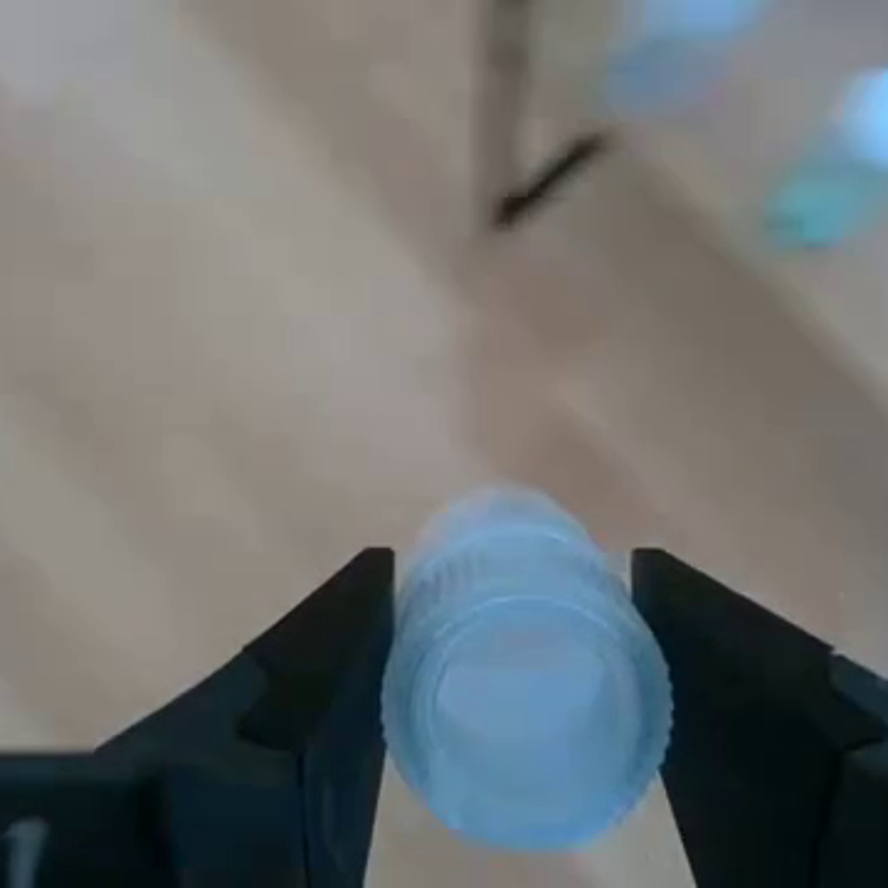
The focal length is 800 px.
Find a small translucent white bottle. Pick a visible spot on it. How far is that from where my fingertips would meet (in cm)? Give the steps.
Where the fingertips would meet: pixel (523, 573), depth ≈ 10.9 cm
Small translucent white bottle: pixel (529, 704), depth ≈ 8.3 cm
Ahead = object depth − fingertip depth = 8.3 − 10.9 = -2.6 cm
Right of the fingertips ≈ -0.2 cm
Down from the fingertips ≈ 0.9 cm
Distance = √(ahead² + right² + down²) = √((-2.6)² + (-0.2)² + 0.9²) = 2.8 cm
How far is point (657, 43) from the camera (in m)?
0.250
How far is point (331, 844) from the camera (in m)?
0.067
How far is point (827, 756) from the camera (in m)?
0.062
